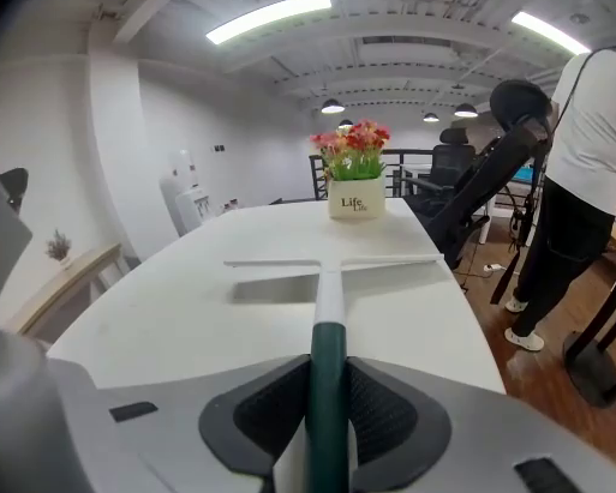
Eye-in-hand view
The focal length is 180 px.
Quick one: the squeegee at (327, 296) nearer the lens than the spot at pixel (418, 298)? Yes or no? yes
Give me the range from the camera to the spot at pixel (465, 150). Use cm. 126.4 centimetres
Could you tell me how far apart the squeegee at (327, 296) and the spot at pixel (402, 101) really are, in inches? 232.2 inches
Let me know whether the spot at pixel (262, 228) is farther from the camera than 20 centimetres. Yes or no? yes
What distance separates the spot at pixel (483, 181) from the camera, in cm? 35.2 centimetres
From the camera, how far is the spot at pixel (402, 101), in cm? 375.9 centimetres
